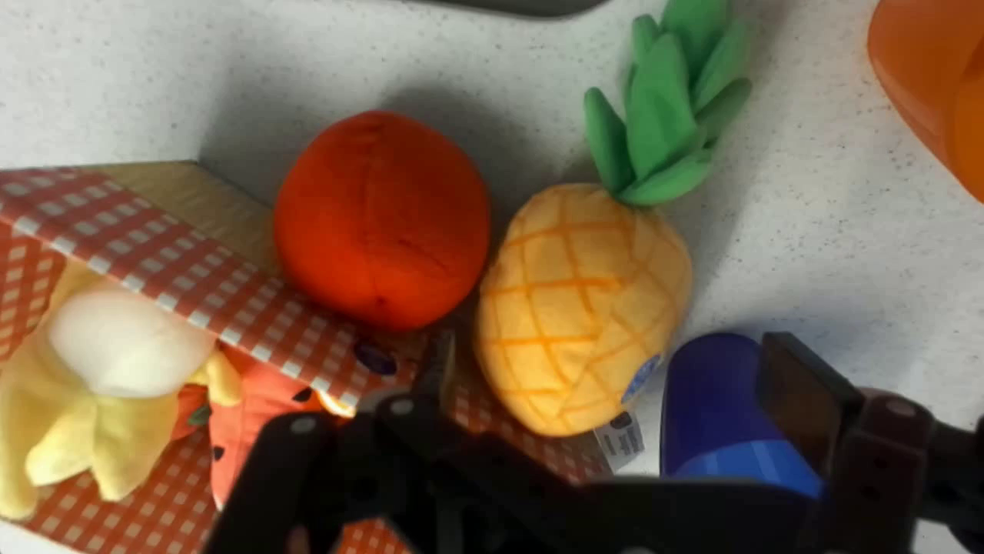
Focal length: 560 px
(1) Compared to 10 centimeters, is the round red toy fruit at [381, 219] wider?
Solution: Nope.
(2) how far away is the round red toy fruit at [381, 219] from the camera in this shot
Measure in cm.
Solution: It's about 18.6 centimeters away.
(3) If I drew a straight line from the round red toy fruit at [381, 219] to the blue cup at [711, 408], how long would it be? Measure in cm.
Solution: Straight line: 14.6 centimeters.
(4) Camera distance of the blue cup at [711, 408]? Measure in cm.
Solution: Looks like 22.2 centimeters.
